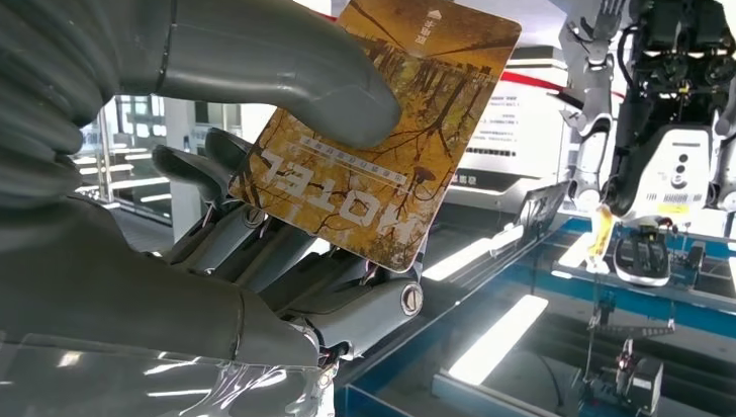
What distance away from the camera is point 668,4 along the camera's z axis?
60.94 inches

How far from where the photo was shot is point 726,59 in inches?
62.09

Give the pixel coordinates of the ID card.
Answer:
[439,114]

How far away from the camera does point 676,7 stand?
154.6 centimetres

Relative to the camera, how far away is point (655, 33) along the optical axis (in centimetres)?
157.2

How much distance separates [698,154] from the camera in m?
1.56

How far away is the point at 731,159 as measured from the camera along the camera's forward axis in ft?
5.49

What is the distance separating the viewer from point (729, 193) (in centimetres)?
167.8

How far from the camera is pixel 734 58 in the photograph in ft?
5.18
